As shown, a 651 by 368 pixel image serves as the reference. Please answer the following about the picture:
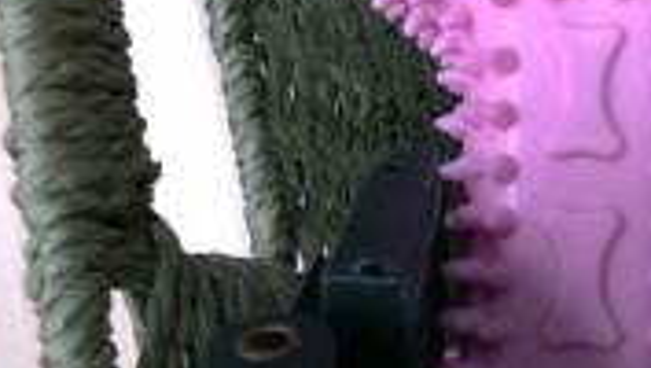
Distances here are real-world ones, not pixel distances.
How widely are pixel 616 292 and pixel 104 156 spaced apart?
5.8 centimetres

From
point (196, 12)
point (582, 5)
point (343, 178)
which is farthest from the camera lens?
point (196, 12)

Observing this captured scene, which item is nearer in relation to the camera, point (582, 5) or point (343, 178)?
point (582, 5)

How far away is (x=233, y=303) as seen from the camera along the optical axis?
0.090 meters

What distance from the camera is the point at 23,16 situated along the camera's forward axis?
3.76 inches

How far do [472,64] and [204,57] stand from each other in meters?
0.163

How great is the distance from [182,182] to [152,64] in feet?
0.118

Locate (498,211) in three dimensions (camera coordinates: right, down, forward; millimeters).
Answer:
(17, 3, 76)

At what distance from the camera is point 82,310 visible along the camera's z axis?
0.291 feet

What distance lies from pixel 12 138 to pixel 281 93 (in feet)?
0.200

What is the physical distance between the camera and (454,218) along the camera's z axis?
0.266ft

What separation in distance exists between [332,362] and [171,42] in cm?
18.6

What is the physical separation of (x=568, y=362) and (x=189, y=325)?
3.8 cm

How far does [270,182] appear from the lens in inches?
5.27

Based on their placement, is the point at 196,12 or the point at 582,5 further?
the point at 196,12

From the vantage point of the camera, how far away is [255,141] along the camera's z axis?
136 mm

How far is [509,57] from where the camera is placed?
2.99 inches

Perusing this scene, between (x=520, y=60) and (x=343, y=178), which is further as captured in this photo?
(x=343, y=178)

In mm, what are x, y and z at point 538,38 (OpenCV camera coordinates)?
(21, -14, 76)

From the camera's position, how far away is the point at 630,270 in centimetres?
7.2

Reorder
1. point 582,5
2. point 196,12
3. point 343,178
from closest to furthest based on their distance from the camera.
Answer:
point 582,5 → point 343,178 → point 196,12

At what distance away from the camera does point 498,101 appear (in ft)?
0.250

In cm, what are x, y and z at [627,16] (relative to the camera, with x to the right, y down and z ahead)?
(2.9, -1.6, 7.3)
